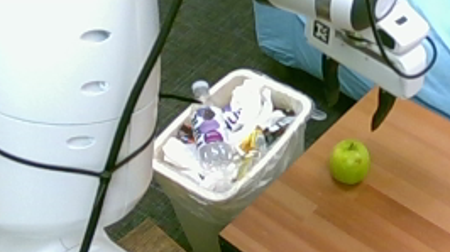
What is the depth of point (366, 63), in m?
0.964
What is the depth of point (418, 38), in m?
0.906
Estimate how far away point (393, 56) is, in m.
0.906
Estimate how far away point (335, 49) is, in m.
0.999
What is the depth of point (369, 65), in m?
0.961
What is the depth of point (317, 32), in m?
1.013
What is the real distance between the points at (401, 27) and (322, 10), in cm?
14.5
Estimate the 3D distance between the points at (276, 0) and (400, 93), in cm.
22.8
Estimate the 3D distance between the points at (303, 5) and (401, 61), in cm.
16.8
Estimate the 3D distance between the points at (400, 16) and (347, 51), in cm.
10.5
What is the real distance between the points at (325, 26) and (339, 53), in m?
0.045
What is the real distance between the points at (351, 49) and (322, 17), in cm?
16.6
